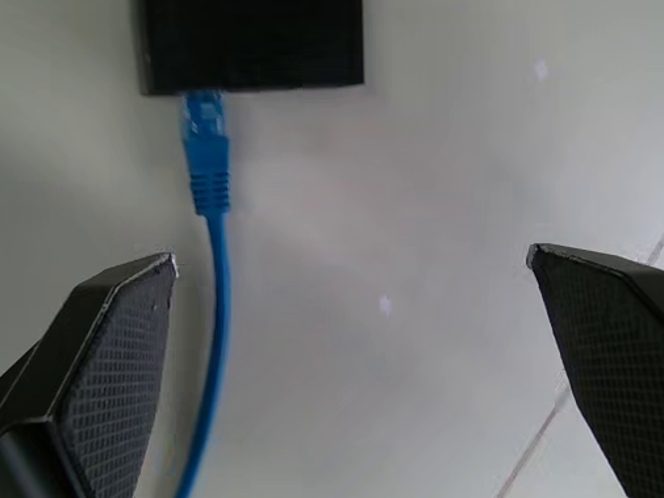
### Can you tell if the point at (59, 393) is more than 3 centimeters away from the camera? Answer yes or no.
yes

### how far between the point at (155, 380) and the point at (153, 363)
I'd say 0.3 centimeters.

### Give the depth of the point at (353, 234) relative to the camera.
It's roughly 14.9 centimeters from the lens.

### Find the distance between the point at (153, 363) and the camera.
I'd say 8.6 centimeters.

